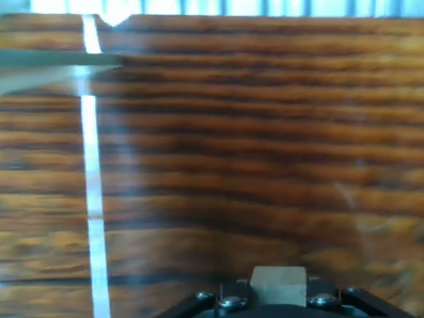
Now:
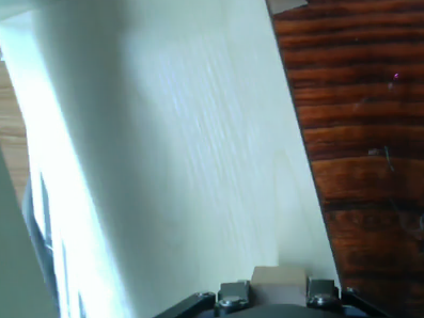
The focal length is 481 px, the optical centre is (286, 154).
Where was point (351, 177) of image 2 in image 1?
[174, 249]
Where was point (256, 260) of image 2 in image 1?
out of view
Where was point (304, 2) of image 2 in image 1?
[121, 64]
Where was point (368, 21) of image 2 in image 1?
[186, 91]
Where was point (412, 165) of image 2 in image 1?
[233, 241]
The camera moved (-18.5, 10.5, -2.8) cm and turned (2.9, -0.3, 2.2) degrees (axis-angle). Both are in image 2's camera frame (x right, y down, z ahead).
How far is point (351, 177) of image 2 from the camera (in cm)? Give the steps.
In image 1: (174, 249)
Lens distortion: small
Without the rotation = (174, 249) rotated by (-2.9, 0.3, -2.2) degrees = (180, 279)
Parallax in x = 180 − 351 = -171 px
Pixels from centre = 180 − 286 = -106 px
Depth = (focal length × move right − pixels from centre × move ahead) ÷ parallax = (481 × (-18.5) − (-106) × (-2.8)) ÷ (-171) = (-8898.5 − 296.8) ÷ (-171) = -9195.3 ÷ (-171) = 53.8 cm
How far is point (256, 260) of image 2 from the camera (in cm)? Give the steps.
In image 1: out of view, so can't triangulate
Estimated depth ≈ 28.9 cm
